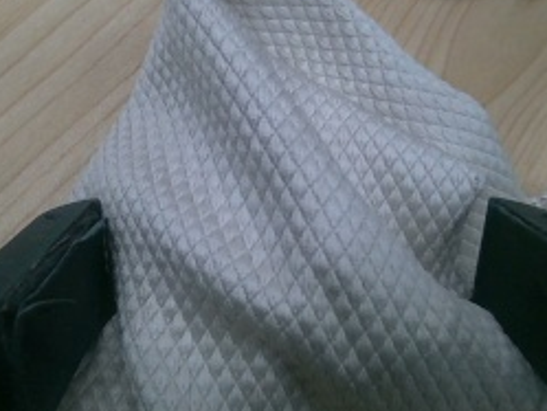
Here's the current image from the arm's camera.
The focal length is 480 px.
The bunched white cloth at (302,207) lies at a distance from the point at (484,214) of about 4.1 cm.
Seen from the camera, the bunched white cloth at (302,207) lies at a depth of 7.9 cm.
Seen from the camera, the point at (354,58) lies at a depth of 10.1 cm.
